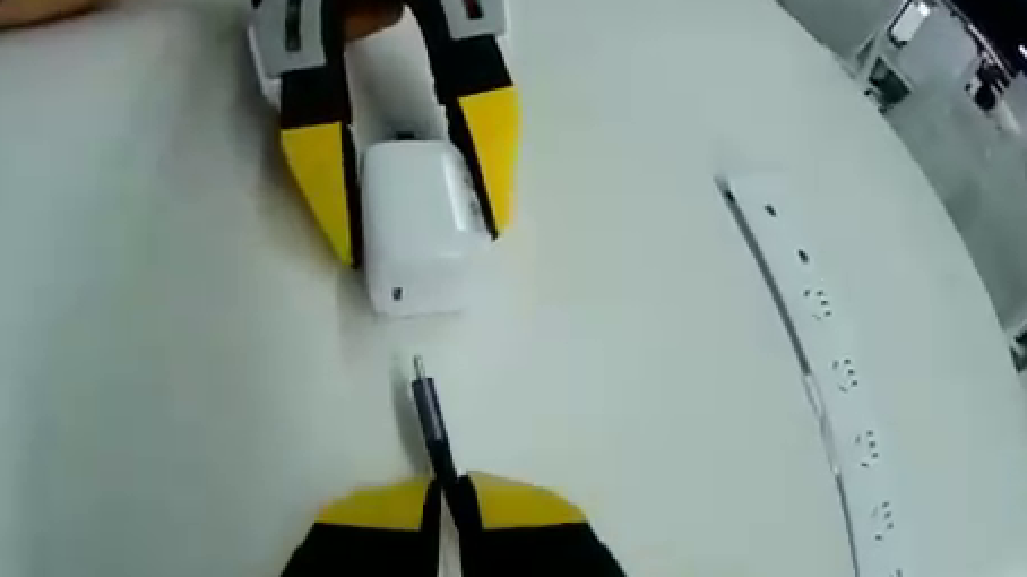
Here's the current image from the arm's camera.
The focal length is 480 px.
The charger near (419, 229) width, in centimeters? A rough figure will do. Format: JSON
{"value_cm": 4}

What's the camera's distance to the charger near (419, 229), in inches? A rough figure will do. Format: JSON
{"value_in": 6}

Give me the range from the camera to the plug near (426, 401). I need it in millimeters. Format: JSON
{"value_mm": 134}

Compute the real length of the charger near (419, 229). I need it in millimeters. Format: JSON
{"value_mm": 56}

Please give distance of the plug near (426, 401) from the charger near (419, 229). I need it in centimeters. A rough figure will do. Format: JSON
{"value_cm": 5}

